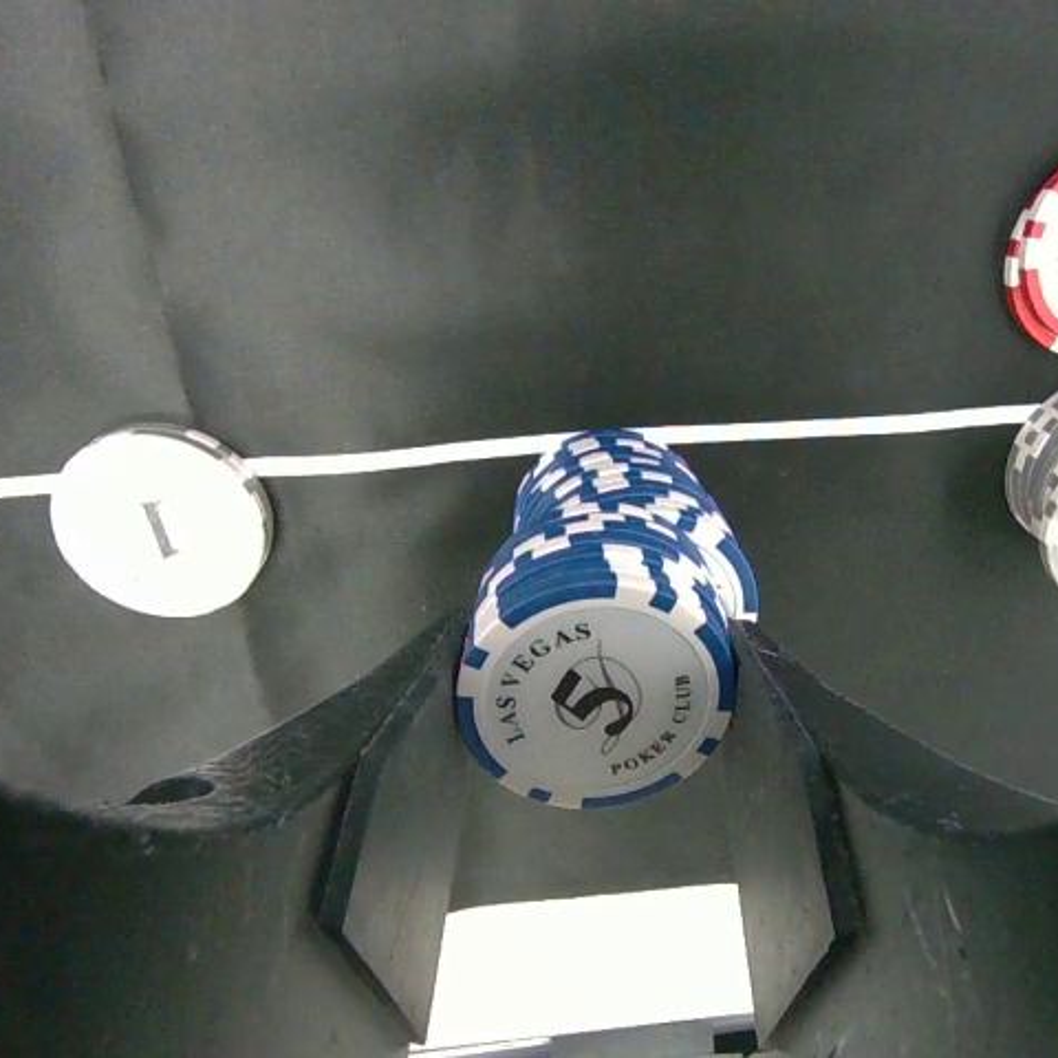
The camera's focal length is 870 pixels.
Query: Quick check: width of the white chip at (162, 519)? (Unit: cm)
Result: 4.1 cm
